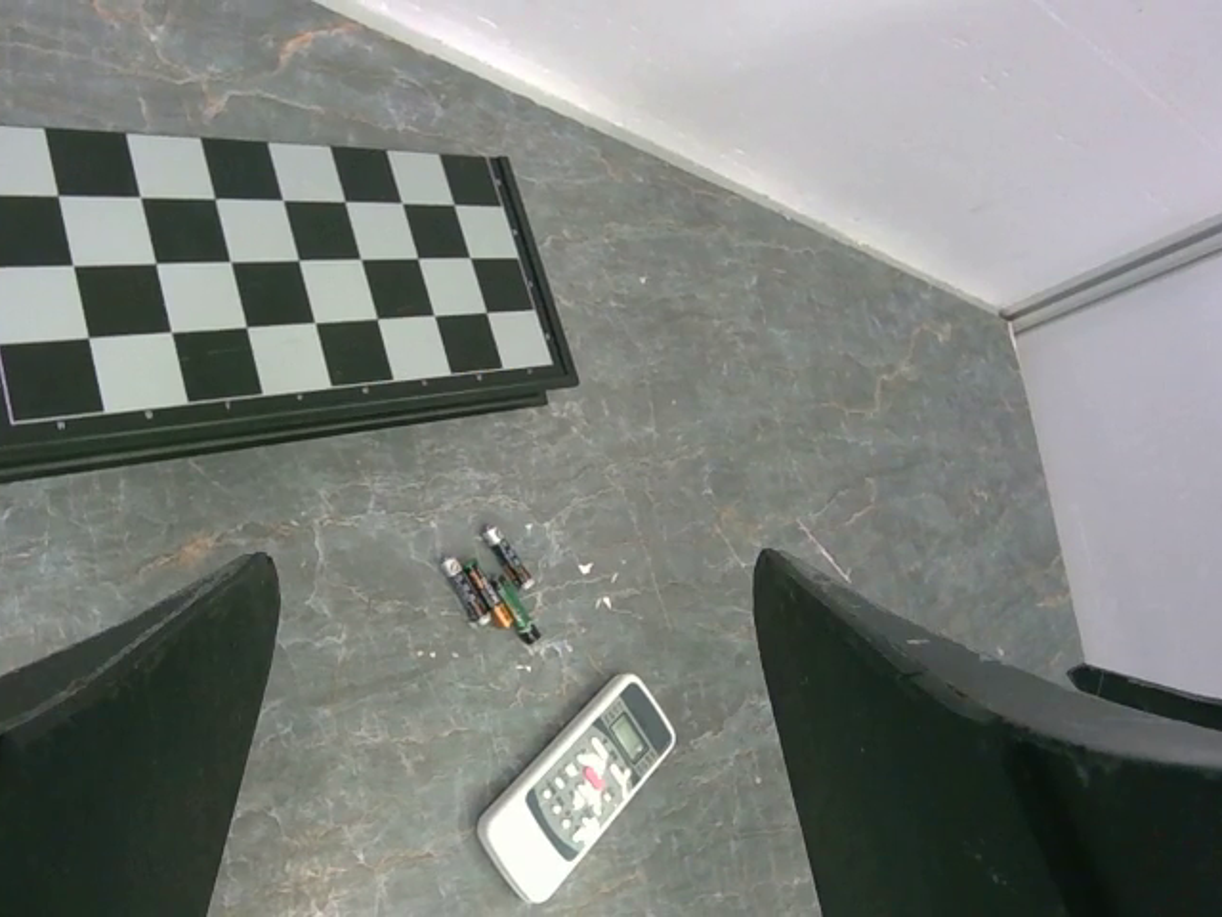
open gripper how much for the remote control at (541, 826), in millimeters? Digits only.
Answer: 55
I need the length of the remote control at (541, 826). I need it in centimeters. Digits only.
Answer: 13.2
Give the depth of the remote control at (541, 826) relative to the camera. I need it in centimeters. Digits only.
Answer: 43.3
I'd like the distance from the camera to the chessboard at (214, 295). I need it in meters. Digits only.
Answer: 0.400
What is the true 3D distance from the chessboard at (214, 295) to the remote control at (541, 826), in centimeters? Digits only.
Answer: 31.7
